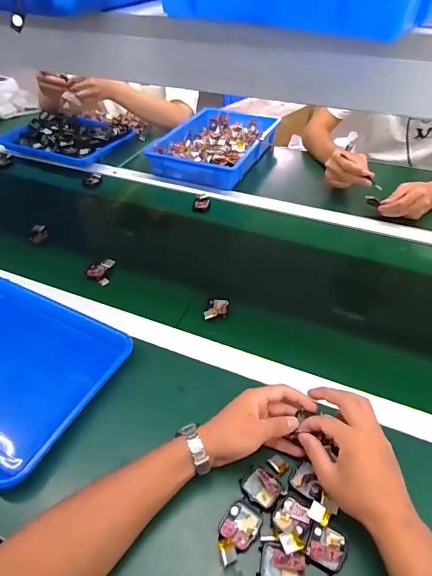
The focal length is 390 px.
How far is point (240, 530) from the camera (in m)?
0.411
